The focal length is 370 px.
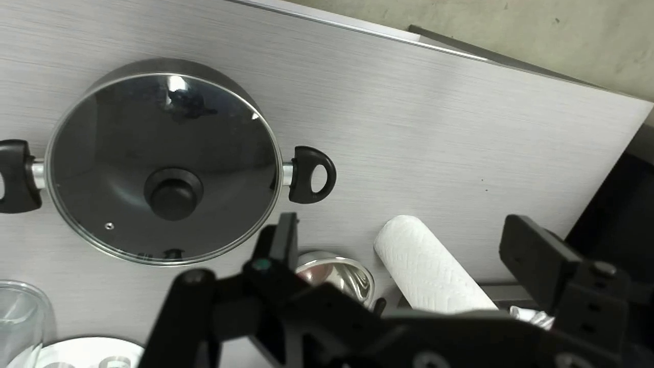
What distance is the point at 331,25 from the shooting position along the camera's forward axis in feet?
1.624

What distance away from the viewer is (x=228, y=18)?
457mm

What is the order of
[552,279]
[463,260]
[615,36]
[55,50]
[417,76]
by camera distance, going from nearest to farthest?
[552,279], [55,50], [417,76], [463,260], [615,36]

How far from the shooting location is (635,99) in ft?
2.348

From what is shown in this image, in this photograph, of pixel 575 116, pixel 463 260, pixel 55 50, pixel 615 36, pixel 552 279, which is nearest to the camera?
pixel 552 279

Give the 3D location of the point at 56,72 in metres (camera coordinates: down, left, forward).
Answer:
(-0.130, 0.313, 0.432)

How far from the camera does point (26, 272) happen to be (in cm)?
55.1

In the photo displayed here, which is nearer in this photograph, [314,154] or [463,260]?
[314,154]

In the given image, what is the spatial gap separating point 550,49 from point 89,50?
182.5 cm

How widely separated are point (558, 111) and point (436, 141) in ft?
0.798

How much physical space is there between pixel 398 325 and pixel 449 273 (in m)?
0.509

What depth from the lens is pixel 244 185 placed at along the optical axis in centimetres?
46.2

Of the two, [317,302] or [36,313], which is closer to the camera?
[317,302]

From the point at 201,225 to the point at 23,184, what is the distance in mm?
185

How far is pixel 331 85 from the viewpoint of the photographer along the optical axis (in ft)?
1.759

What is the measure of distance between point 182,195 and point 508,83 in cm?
53.2

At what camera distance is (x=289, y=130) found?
0.552m

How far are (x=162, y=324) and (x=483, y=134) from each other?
0.659 m

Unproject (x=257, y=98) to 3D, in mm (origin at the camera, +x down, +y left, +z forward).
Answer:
(-119, 97, 516)

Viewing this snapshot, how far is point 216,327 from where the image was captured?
10.6cm

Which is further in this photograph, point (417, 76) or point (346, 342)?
point (417, 76)

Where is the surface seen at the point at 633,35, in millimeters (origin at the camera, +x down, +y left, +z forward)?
(-701, -1431, 1757)

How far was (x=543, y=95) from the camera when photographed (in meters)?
0.650
